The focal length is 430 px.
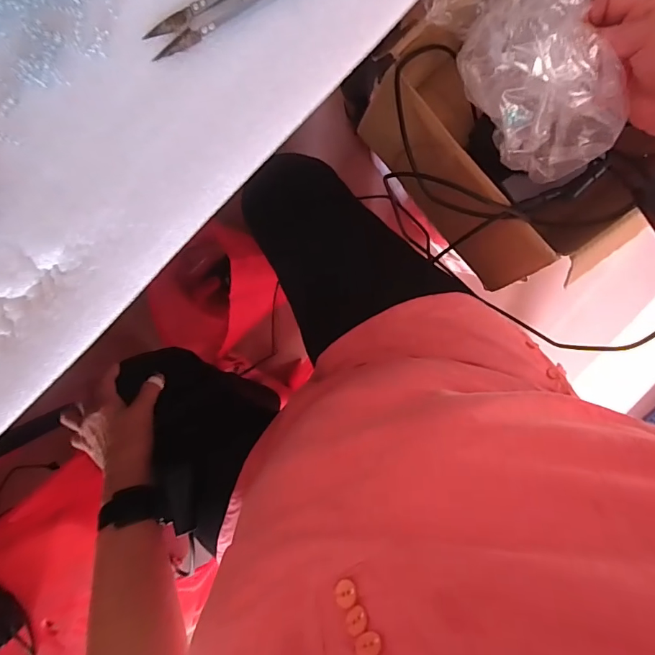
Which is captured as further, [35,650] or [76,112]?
[35,650]

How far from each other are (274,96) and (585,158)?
250 mm

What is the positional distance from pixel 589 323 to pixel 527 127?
0.753 meters

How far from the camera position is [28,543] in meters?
0.629

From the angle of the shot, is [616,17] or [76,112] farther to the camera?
[616,17]

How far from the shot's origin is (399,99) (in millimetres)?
408

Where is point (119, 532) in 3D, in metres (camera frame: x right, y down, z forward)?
(-0.208, 0.204, 0.450)

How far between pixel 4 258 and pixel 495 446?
1.115ft

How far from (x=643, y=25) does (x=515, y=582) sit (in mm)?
378

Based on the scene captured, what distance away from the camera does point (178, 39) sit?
0.854 feet

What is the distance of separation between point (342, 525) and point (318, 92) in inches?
10.34

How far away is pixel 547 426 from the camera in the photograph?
23.8 centimetres

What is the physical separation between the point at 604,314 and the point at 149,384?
92.1cm

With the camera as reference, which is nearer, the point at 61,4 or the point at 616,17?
the point at 61,4

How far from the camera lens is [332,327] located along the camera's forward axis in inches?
22.50

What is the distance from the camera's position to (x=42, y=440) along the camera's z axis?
1.042m

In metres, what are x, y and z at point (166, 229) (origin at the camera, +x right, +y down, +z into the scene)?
(-0.105, -0.065, 0.281)

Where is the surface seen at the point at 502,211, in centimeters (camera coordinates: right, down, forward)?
(17.0, -11.3, 40.1)

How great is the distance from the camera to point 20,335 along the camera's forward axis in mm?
310

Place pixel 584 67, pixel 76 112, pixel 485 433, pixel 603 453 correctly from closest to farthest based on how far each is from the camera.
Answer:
pixel 603 453 < pixel 485 433 < pixel 76 112 < pixel 584 67

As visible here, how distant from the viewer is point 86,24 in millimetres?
264

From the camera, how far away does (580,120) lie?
0.321m

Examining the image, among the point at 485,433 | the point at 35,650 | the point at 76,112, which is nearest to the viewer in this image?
the point at 485,433
